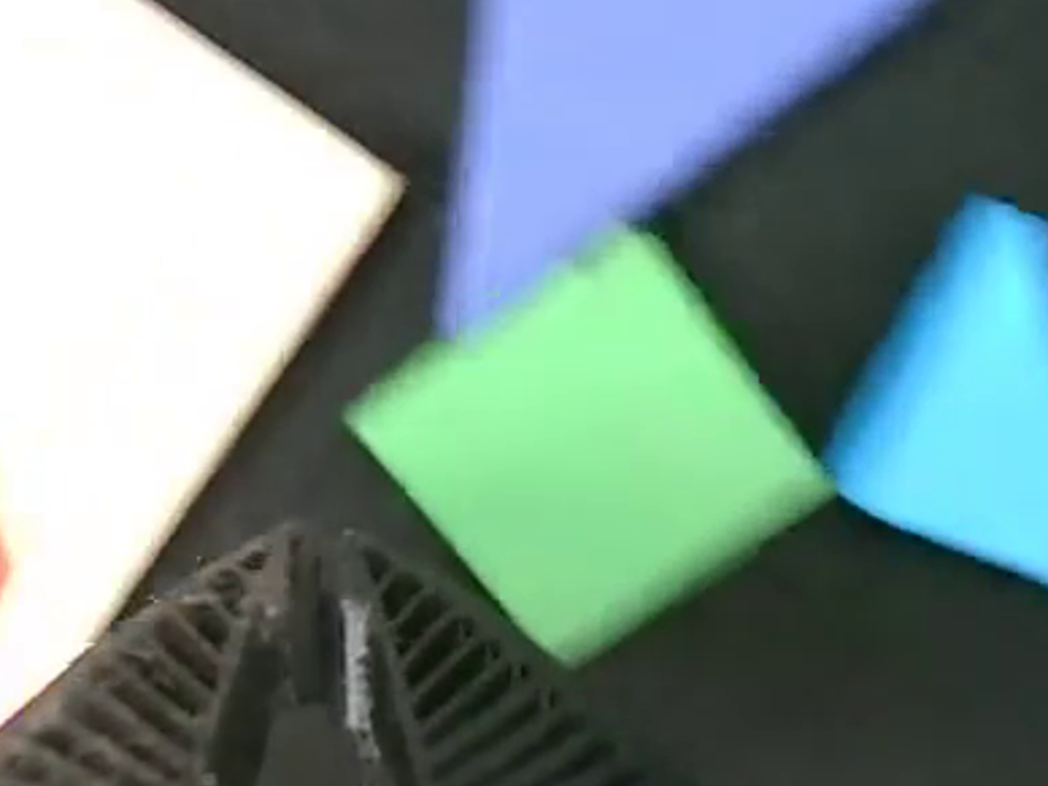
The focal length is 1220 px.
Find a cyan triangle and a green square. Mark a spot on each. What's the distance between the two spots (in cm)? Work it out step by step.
Cyan triangle: pixel (998, 411), depth ~ 13.0 cm
Green square: pixel (587, 438), depth ~ 13.4 cm
Difference across the image ~ 4.3 cm
Depth difference = 13.4 - 13.0 = 0.4 cm
Total distance = sqrt(difference across the image**2 + depth difference**2) = sqrt(4.3**2 + 0.4**2) = 4.3 cm
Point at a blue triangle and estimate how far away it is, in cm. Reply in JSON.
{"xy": [682, 9], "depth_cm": 11.9}
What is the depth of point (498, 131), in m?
0.12
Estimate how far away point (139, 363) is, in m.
0.14
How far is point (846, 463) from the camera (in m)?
0.14
